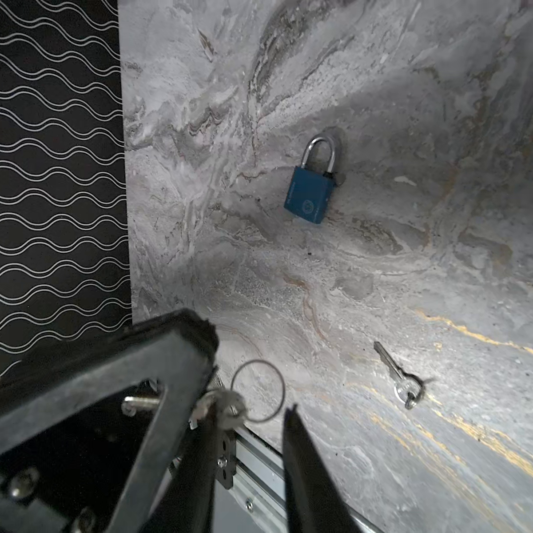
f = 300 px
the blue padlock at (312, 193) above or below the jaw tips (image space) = above
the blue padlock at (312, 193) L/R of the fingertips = right
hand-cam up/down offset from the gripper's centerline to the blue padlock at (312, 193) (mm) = 25 up
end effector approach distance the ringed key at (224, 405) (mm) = 15
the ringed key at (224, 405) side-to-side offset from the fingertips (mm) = 9 to the left
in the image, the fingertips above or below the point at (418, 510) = above
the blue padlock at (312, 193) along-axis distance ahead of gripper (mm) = 168
